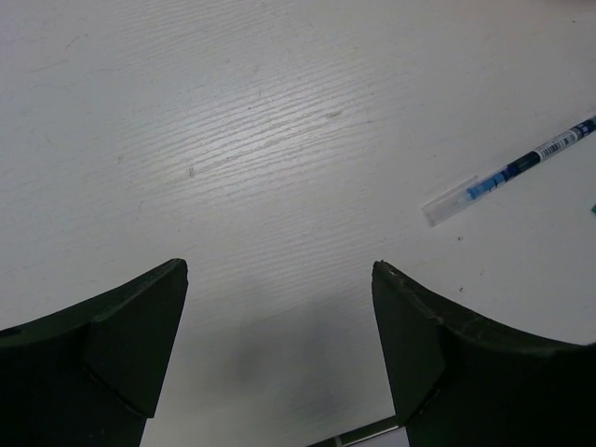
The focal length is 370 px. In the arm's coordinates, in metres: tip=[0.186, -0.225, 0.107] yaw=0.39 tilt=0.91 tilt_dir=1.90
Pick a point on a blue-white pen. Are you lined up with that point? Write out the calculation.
Blue-white pen: at (507, 173)
Going straight down, the gripper lands at: (273, 255)
Gap right in the picture ≈ 0.155 m
Gap up in the picture ≈ 0.055 m
Picture right, in the arm's axes = (cos(yaw), sin(yaw)) = (cos(0.39), sin(0.39)) = (0.925, 0.380)
Picture up, in the arm's axes = (-sin(yaw), cos(yaw)) = (-0.380, 0.925)
Move = gap right × picture right + gap up × picture up = 0.155 × (0.925, 0.380) + 0.055 × (-0.380, 0.925) = (0.122, 0.110) m
New position = tip + move = (0.186, -0.225) + (0.122, 0.110) = (0.308, -0.115) m
Distance to move = √(0.122² + 0.110²) = 0.164 m
Lined up (within 0.02 m)? 0.164 ≥ 0.02, so no
